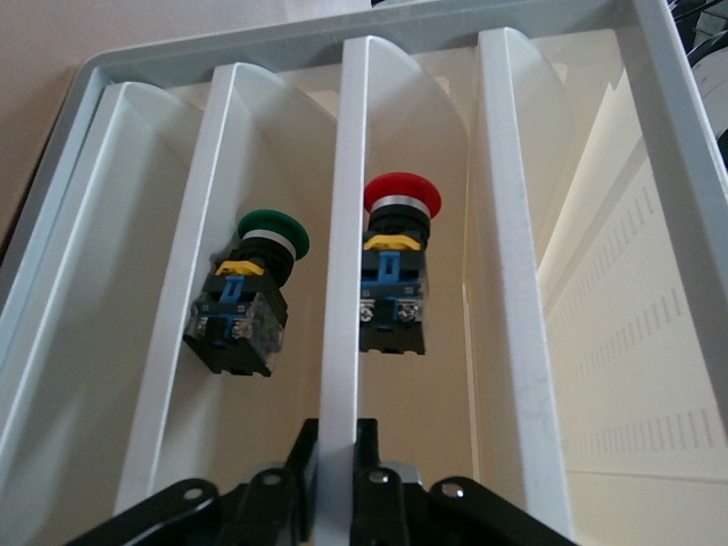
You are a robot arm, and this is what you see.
Along the viewing direction, how far away is the green button (mm)? Return JSON.
Answer:
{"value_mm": 207}
Give me the range from the camera to the spot at pixel [92, 462]. In mm, please. Return JSON.
Answer:
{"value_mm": 202}
Find a thin white wall and give the pixel. Return JSON.
Answer:
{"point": [342, 170]}
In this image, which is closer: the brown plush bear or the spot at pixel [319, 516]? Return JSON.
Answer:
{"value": null}
